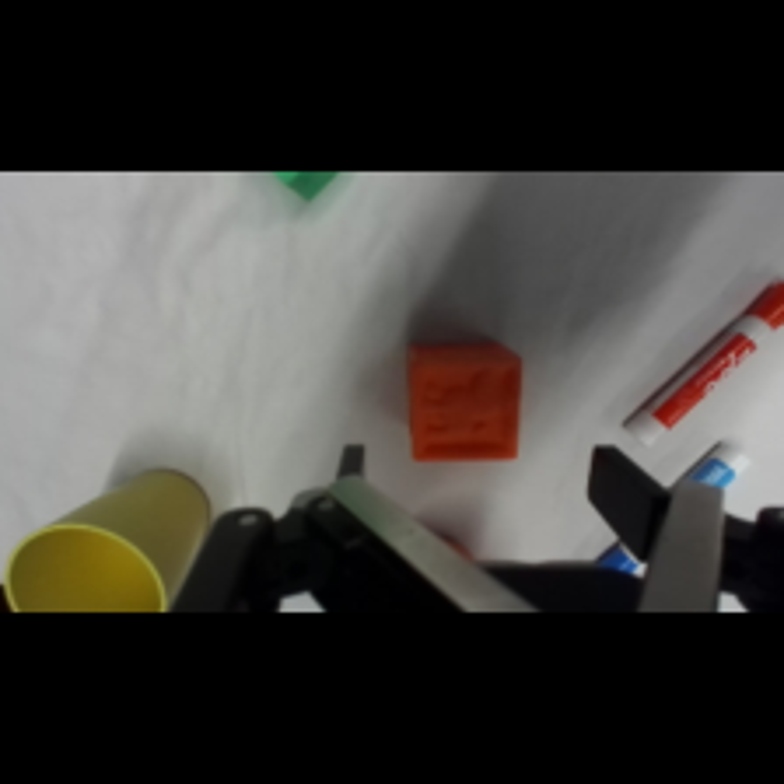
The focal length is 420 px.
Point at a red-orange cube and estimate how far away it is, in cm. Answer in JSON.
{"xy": [463, 400], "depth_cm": 22.2}
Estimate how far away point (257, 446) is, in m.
0.282
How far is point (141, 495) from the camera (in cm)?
25.2
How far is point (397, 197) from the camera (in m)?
0.240
